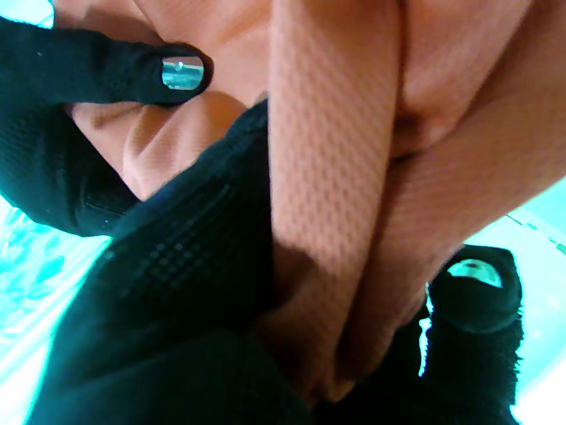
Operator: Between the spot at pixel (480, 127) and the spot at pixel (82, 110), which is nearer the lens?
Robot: The spot at pixel (480, 127)
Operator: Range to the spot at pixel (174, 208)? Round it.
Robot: 0.06 m
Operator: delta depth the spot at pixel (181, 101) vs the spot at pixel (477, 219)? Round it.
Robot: 0.06 m
